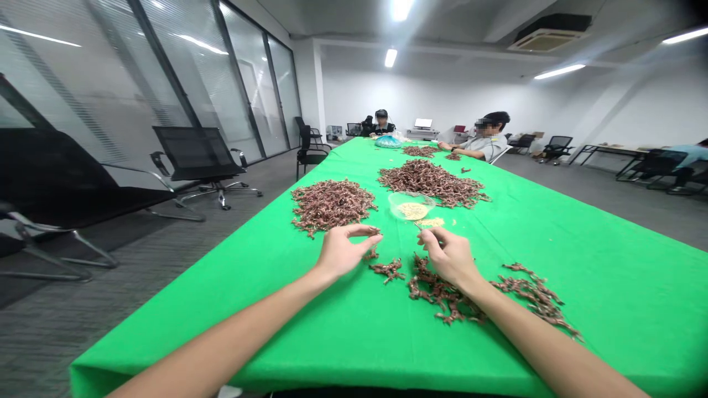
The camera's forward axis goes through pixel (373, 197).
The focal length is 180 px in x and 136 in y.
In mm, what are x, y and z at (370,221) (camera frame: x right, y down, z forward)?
(-9, 90, 503)

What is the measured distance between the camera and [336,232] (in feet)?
0.943

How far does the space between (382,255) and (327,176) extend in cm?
60.2

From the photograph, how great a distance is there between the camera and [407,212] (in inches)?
21.33

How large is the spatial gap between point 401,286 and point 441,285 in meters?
0.071

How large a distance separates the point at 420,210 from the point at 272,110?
698.1 centimetres

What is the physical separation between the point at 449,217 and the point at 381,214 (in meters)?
0.217

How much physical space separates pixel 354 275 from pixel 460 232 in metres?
0.320

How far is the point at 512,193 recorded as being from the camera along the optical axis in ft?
2.520

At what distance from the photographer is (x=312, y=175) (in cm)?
83.3

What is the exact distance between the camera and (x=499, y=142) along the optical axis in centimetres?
167.4

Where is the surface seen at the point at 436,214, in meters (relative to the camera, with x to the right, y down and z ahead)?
(0.204, 0.069, 0.565)

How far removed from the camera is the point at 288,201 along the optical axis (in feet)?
1.823

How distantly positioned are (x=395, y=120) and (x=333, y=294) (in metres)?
7.066

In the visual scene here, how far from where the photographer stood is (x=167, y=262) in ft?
3.565

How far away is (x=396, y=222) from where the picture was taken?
507mm

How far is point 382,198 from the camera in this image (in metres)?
0.633

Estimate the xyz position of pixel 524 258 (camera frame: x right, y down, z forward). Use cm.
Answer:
(34.6, 18.4, 40.0)
